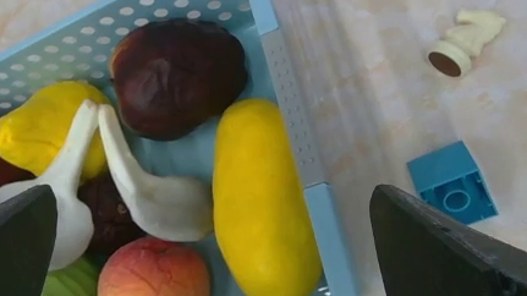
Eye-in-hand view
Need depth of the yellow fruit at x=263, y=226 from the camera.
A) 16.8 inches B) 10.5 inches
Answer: B
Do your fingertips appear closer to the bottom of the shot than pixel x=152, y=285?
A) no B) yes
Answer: A
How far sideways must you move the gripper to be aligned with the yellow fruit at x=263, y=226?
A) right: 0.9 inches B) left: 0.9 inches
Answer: A
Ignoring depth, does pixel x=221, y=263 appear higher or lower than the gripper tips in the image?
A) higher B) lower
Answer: B
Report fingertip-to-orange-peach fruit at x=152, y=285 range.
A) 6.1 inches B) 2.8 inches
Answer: A
